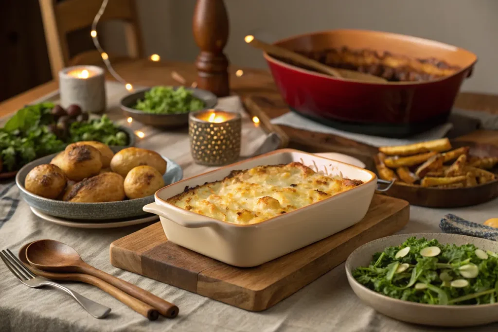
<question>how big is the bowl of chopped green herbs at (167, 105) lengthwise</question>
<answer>0.6 feet</answer>
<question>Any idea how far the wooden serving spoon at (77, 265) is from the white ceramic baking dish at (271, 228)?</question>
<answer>0.8 feet</answer>
